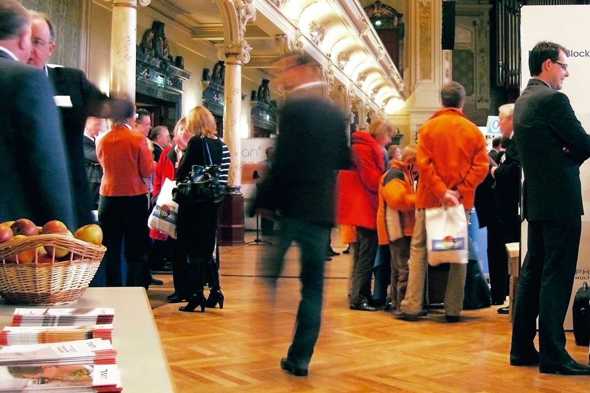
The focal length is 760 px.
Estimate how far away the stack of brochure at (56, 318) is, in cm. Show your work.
Edge pixels: (12, 317), (114, 317)
Physical size ≈ 18.5 cm
Size in the image = 114 − 12 = 102 px
Distance = focal length × physical size ÷ size in the image = 760 × 18.5 ÷ 102 = 137.8 cm
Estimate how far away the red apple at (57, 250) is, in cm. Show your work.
Edge pixels: (57, 232), (57, 258)
Physical size ≈ 5.5 cm
Size in the image = 258 − 232 = 26 px
Distance = focal length × physical size ÷ size in the image = 760 × 5.5 ÷ 26 = 160.8 cm
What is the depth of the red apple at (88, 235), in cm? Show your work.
Edge pixels: (73, 235), (102, 235)
Physical size ≈ 6.7 cm
Size in the image = 102 − 73 = 29 px
Distance = focal length × physical size ÷ size in the image = 760 × 6.7 ÷ 29 = 175.6 cm
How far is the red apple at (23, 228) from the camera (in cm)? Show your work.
Edge pixels: (10, 226), (39, 228)
Physical size ≈ 6.2 cm
Size in the image = √((39 − 10)² + (228 − 226)²) = 29 px
Distance = focal length × physical size ÷ size in the image = 760 × 6.2 ÷ 29 = 162.5 cm
